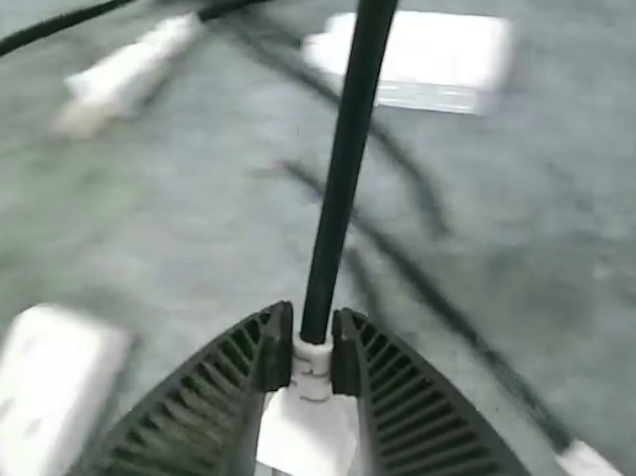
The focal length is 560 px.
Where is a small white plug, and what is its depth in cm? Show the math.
Location: (112, 89)
Edge pixels: (113, 53), (143, 101)
Span in pixels = √((143 - 113)² + (101 - 53)²) = 57 px
Real span ≈ 2.0 cm
Distance = focal length · real span / span in pixels = 560 · 2.0 / 57 = 19.6 cm
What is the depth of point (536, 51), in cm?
19.0
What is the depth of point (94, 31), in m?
0.222
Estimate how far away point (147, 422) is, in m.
0.091
